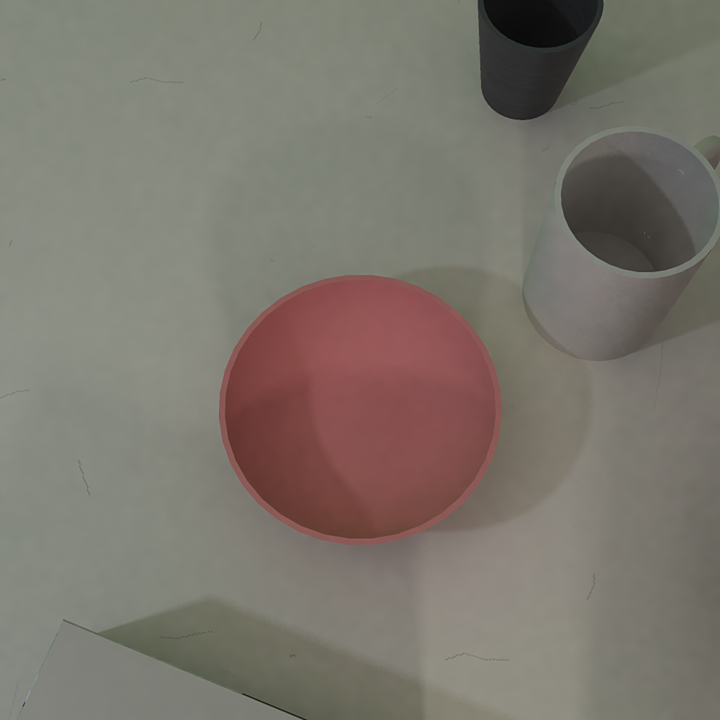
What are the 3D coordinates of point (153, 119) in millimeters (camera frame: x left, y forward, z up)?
(122, 664, 142)

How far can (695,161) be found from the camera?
53.1 cm

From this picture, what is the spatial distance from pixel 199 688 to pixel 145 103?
347 mm

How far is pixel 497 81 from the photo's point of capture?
2.064ft

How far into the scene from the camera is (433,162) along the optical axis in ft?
2.144

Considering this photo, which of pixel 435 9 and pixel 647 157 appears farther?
pixel 435 9

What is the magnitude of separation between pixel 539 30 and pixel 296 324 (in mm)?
229

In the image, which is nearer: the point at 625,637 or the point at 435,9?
the point at 625,637

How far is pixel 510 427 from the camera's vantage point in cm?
60.0

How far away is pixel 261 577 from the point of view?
0.573 m

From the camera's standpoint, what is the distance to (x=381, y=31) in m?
0.684

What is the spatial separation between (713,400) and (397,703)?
231 mm

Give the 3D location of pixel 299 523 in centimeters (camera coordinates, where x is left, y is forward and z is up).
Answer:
(2.9, 54.4, -7.9)

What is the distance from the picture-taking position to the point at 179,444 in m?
0.597

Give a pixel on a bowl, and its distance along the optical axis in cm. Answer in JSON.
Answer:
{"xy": [360, 410], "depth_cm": 59.9}

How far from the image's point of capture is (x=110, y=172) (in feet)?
2.138

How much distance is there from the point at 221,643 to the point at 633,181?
0.313m

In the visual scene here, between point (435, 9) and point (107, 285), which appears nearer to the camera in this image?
point (107, 285)
